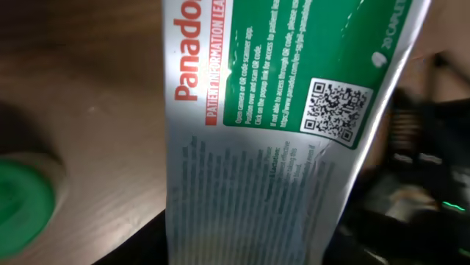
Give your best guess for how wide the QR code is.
13mm
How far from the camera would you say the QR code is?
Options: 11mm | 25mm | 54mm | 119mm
54mm
